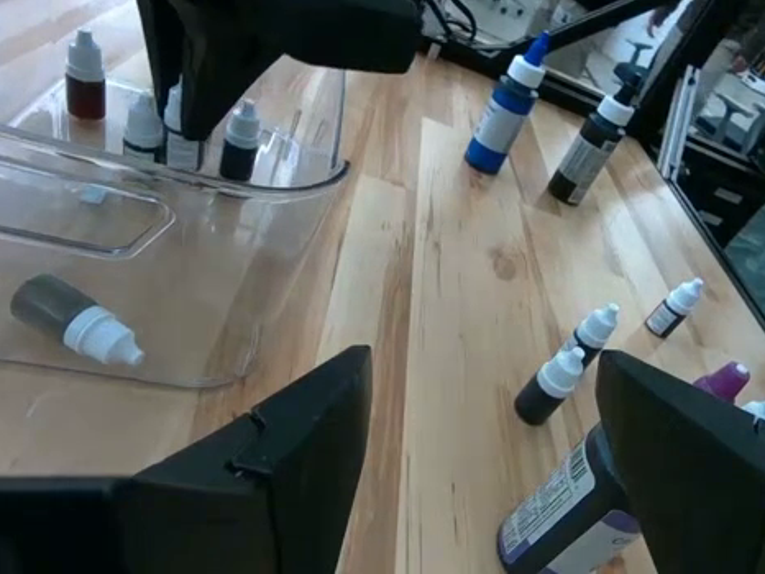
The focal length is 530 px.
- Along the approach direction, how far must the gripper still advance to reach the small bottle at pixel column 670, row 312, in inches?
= 9.7
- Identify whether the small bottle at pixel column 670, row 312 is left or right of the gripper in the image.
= right
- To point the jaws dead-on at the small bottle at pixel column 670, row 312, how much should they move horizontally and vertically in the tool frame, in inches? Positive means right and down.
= (5.7, 3.5)
